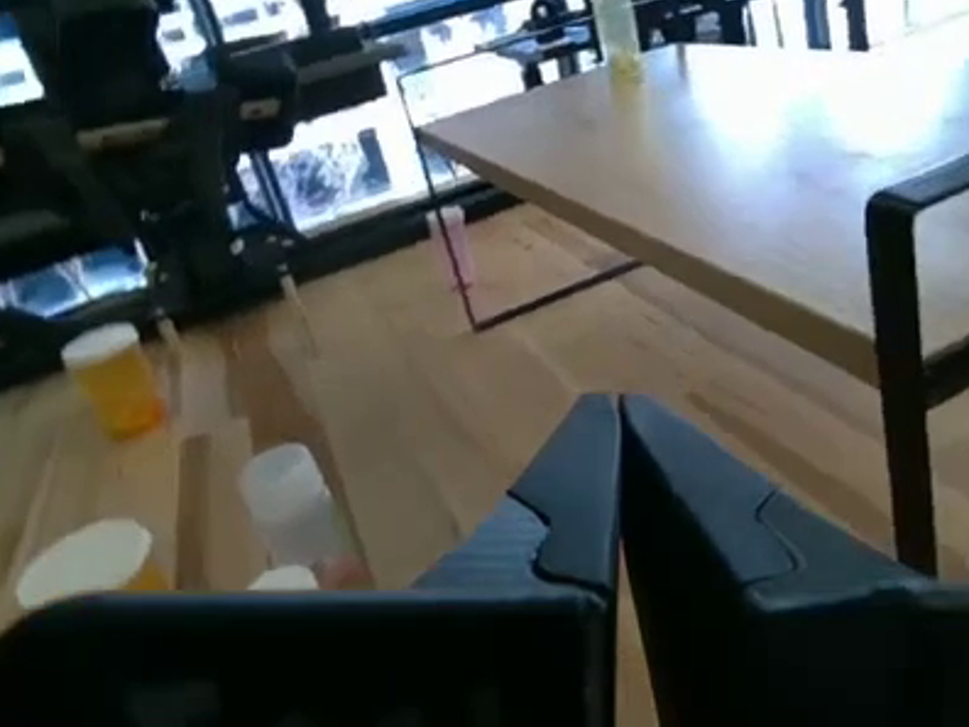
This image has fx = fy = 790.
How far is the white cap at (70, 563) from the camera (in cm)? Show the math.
True size ≈ 4.6 cm
Endpoints: (24, 574), (150, 545)
Size in pixels = sqrt((150 - 24)^2 + (574 - 545)^2) = 129 px
Depth = focal length * true size / size in pixels = 790 * 4.6 / 129 = 28.2 cm
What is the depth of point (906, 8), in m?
4.124
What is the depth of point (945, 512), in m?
0.307
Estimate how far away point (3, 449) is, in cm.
55.5
